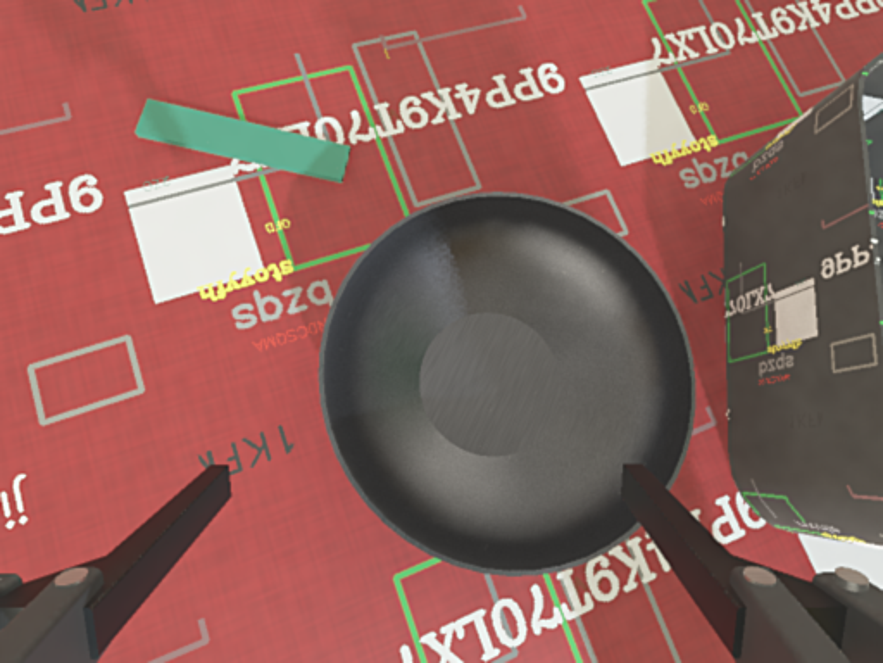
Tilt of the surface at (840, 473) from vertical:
0 deg
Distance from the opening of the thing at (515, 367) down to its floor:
4 cm
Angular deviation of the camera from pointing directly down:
15 deg
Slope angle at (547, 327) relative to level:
24 deg
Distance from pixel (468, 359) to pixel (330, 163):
12 cm
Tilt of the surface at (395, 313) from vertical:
58 deg
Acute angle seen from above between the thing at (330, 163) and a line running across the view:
10 deg
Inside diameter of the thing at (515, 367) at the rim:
15 cm
